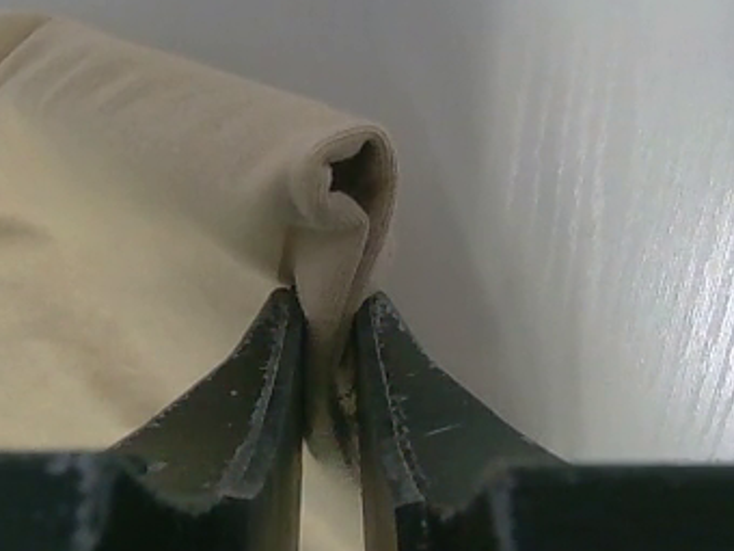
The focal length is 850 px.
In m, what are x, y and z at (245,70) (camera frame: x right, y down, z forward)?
(-0.031, -0.053, 0.212)

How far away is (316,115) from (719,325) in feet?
0.391

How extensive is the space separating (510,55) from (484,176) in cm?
3.1

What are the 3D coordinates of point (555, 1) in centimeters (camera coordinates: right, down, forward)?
(4.4, -6.4, 19.2)

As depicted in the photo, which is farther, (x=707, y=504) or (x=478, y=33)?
(x=478, y=33)

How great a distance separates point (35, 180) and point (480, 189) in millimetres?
110

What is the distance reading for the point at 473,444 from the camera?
82mm

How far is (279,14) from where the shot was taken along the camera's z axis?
8.13 inches

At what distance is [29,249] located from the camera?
0.217 metres

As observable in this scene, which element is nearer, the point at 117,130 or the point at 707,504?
the point at 707,504

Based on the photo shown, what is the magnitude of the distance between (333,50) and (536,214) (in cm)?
6.5

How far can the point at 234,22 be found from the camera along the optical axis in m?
0.210

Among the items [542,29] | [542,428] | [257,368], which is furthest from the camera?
[542,428]

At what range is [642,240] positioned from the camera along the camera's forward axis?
0.682ft

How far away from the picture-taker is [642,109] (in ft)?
0.645

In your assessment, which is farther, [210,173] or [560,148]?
[560,148]

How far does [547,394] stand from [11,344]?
0.145 metres

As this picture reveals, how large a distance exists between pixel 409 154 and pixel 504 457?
0.461 ft

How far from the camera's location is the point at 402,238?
8.58 inches

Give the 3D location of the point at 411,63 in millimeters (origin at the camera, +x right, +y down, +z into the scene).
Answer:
(11, -52, 203)

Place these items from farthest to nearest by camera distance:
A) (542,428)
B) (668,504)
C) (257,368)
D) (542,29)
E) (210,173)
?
(542,428), (542,29), (210,173), (257,368), (668,504)

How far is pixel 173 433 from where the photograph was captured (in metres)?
0.085

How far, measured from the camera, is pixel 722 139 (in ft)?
0.639
